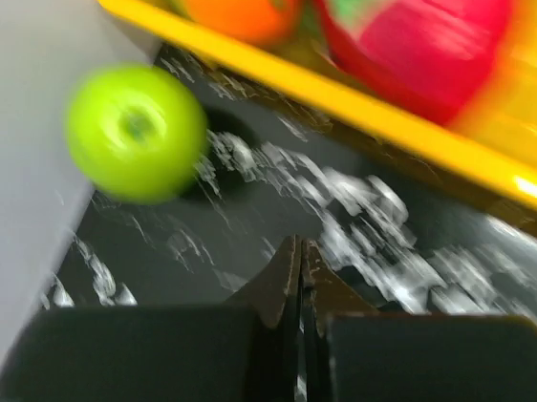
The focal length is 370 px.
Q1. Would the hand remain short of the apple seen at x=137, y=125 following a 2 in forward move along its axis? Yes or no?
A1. Yes.

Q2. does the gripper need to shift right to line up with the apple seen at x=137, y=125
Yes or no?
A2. No.

